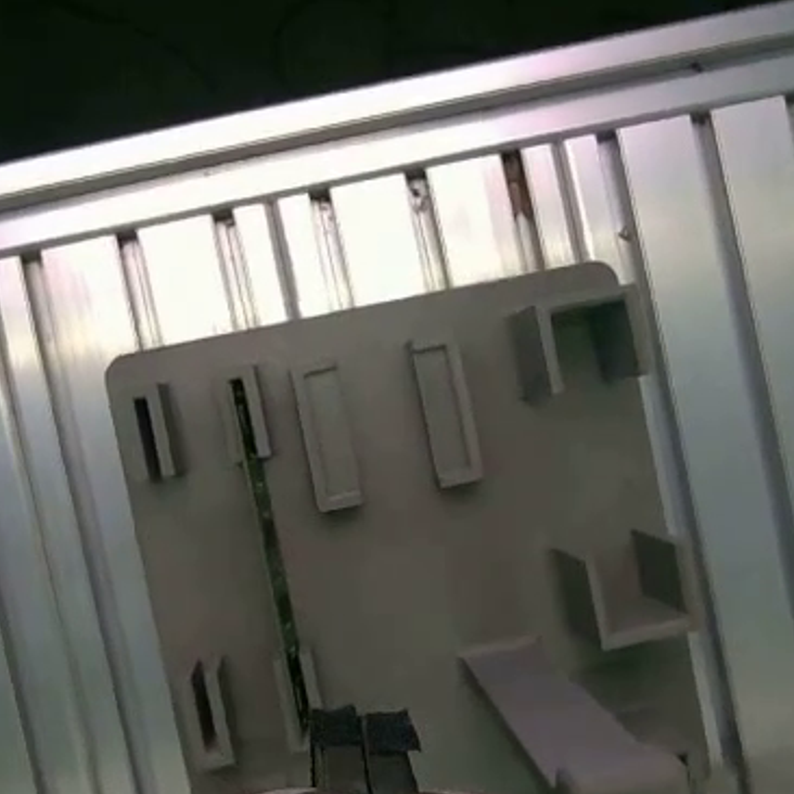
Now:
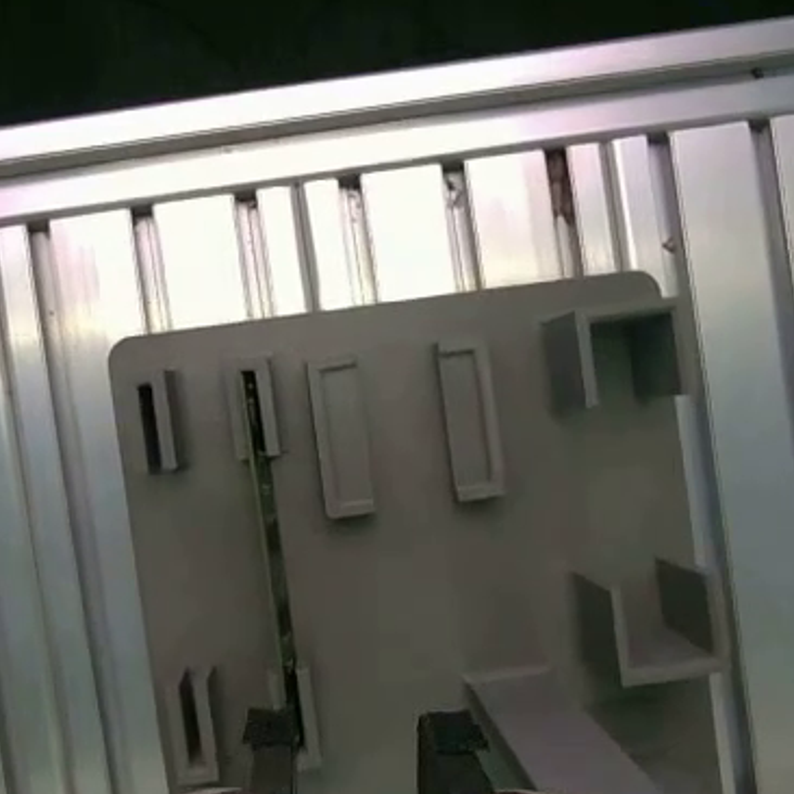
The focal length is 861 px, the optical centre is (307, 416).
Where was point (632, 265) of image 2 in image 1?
[590, 256]
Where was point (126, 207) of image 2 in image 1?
[112, 233]
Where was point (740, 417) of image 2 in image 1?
[701, 392]
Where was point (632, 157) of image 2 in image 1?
[583, 154]
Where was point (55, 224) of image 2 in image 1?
[46, 253]
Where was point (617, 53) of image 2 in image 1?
[562, 58]
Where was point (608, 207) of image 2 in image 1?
[564, 202]
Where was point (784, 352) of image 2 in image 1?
[738, 328]
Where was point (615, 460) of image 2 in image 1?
[585, 440]
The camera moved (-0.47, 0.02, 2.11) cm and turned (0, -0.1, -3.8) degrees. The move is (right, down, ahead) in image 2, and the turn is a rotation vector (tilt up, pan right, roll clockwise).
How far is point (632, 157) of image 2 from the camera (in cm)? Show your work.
In image 1: (583, 154)
Lens distortion: small
Without the rotation = (583, 154) rotated by (0, 0.1, 3.8) degrees = (601, 173)
Parallax in x = 601 - 632 = -31 px
Pixels from centre = 601 - 307 = 294 px
Depth = (focal length * move right - pixels from centre * move ahead) / parallax = (861 * (-0.47) - 294 * 2.11) / (-31) = (-404.67 - 620.34) / (-31) = -1025.01 / (-31) = 33.1 cm
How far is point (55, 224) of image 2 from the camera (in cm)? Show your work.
In image 1: (46, 253)
Lens distortion: small
Without the rotation = (46, 253) rotated by (0, 0.1, 3.8) degrees = (59, 236)
Parallax in y = 236 - 224 = 12 px
Pixels from centre = 236 - 416 = -180 px
Depth = (focal length * move down - pixels from centre * move ahead) / parallax = (861 * 0.02 - (-180) * 2.11) / 12 = (17.22 - (-379.8)) / 12 = 397.02 / 12 = 33.1 cm
